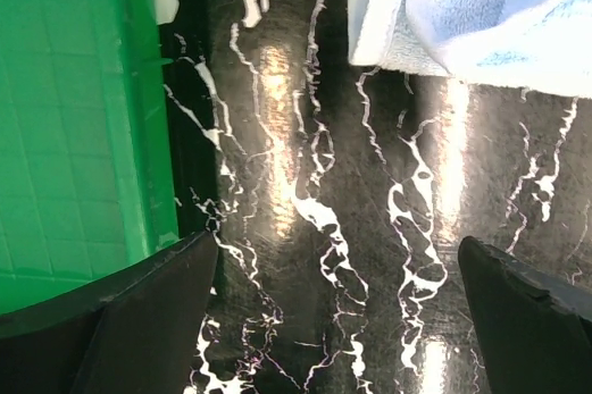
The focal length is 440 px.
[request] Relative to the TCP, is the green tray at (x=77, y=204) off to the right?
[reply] No
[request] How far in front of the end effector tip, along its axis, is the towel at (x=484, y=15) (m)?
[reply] 0.092 m
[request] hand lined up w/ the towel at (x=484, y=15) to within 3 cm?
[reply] No
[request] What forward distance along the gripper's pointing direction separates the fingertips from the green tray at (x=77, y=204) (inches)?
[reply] 3.1 in
